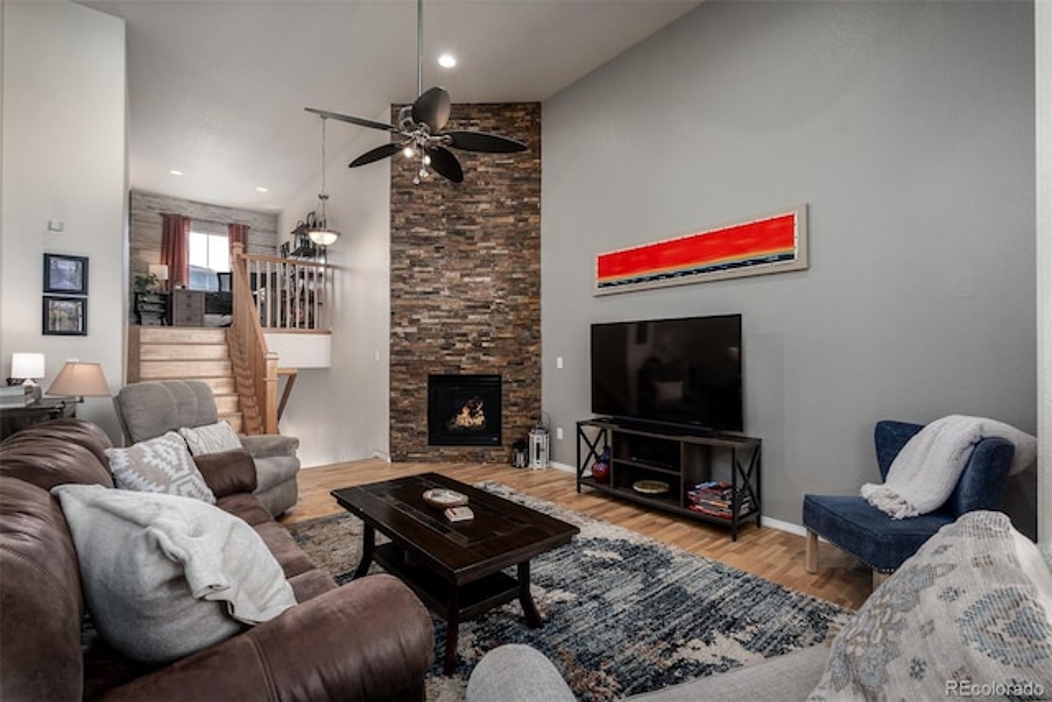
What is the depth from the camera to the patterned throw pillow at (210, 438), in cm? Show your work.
Opposite edges: (186, 444), (237, 433)
True size across the view: about 32.8 cm
Size in the image = sqrt((237 - 186)^2 + (444 - 433)^2) = 52 px
Focal length: about 480 px
Depth = focal length * true size / size in the image = 480 * 32.8 / 52 = 302.8 cm
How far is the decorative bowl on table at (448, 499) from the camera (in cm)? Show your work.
Opposite edges: (422, 498), (468, 498)
True size across the view: about 21.9 cm
Size in the image = 468 - 422 = 46 px
Depth = focal length * true size / size in the image = 480 * 21.9 / 46 = 228.5 cm
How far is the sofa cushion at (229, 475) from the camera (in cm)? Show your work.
Opposite edges: (203, 478), (255, 468)
True size across the view: about 30.1 cm
Size in the image = sqrt((255 - 203)^2 + (478 - 468)^2) = 53 px
Depth = focal length * true size / size in the image = 480 * 30.1 / 53 = 272.6 cm
